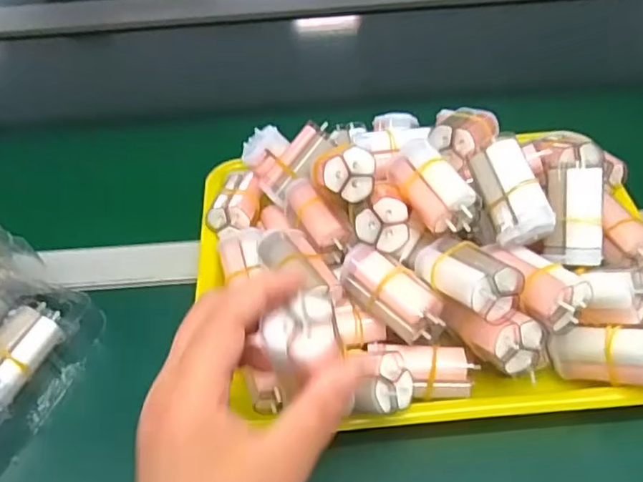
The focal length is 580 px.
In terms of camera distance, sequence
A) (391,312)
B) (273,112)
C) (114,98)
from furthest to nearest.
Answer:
(273,112) > (114,98) > (391,312)

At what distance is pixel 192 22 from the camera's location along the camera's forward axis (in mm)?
1634

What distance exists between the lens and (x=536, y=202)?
0.351 metres

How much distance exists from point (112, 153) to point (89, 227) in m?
0.269

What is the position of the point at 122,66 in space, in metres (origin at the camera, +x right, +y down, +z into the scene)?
(-0.586, -0.514, 1.689)

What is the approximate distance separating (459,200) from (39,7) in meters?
1.460

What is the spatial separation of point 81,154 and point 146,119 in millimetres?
225

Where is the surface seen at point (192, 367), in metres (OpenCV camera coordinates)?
(-0.052, 0.051, 0.232)

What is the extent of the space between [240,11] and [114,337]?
4.507 ft

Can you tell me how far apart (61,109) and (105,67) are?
0.182 meters

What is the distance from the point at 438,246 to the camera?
37.1 cm

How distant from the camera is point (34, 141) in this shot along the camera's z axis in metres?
1.699

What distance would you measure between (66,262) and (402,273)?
0.914 ft

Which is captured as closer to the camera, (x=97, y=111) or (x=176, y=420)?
(x=176, y=420)

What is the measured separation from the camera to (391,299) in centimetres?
34.5

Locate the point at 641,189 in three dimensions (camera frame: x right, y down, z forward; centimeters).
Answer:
(114.4, -18.3, 205.8)

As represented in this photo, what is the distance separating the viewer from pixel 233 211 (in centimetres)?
43.7

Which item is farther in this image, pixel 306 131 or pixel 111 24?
pixel 111 24

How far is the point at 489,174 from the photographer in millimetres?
363

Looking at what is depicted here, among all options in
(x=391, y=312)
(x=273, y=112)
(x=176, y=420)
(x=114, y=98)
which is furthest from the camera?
(x=273, y=112)

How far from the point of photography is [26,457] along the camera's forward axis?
37.0 cm

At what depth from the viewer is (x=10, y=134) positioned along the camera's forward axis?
5.424ft

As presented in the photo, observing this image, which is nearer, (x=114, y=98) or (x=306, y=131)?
(x=306, y=131)
